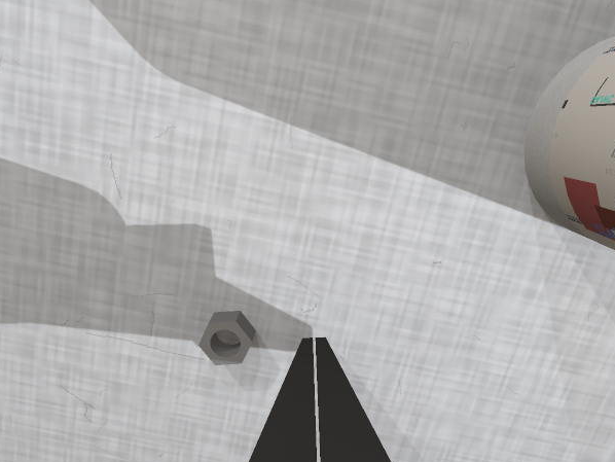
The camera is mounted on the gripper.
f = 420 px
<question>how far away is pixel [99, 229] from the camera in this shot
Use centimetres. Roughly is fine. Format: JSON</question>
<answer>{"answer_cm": 14}</answer>
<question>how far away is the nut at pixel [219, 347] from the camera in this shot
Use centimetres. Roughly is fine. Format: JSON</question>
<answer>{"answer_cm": 15}</answer>
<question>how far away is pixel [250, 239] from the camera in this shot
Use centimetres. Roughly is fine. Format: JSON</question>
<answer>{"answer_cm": 14}</answer>
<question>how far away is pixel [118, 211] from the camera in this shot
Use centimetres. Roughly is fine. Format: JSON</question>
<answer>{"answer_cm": 14}</answer>
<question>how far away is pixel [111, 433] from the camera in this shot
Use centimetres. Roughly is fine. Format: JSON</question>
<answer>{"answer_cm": 16}</answer>
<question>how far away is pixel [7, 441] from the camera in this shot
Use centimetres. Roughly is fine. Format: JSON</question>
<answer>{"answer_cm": 16}</answer>
